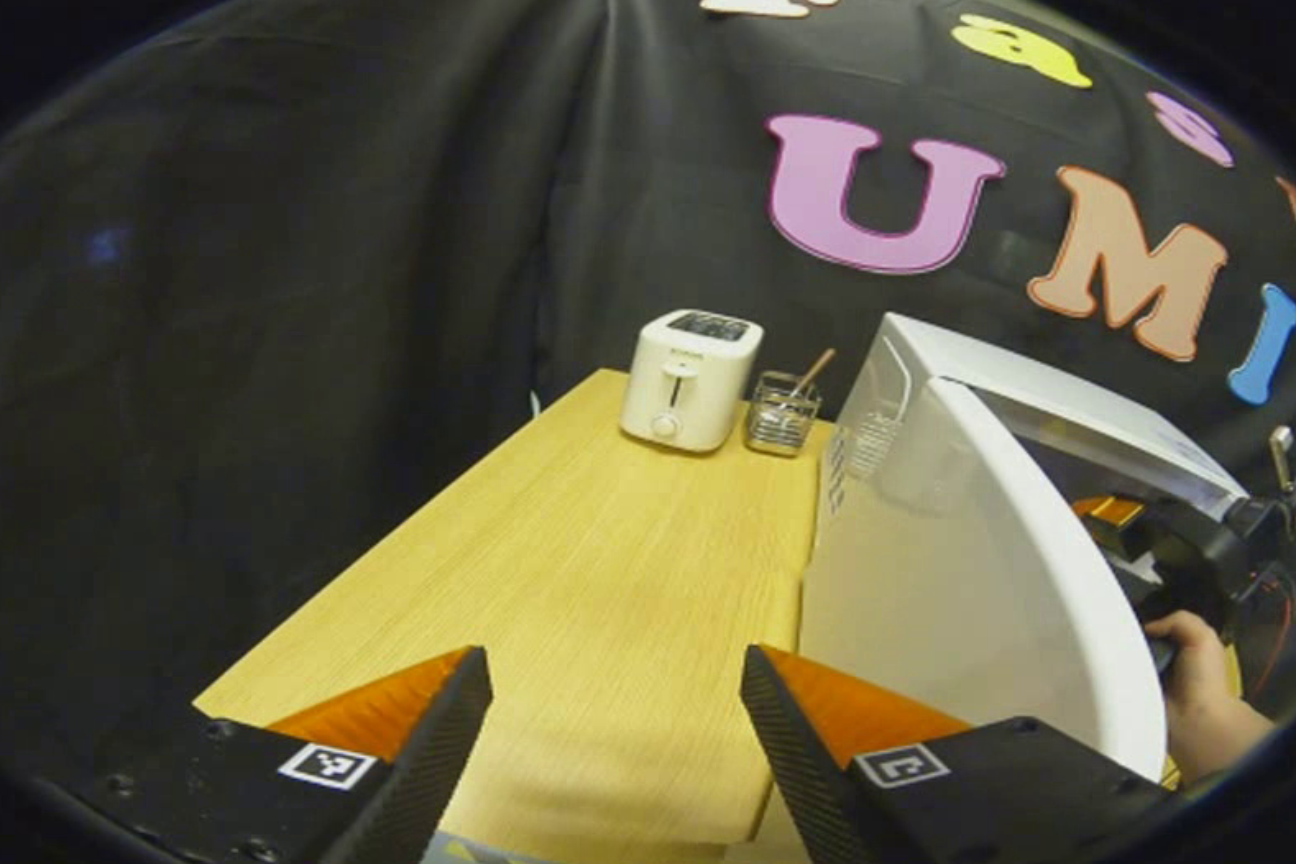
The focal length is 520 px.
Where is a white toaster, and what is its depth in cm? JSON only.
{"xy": [695, 349], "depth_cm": 51.4}
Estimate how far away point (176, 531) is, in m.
0.344
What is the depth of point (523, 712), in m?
0.280
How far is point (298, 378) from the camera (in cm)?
43.3
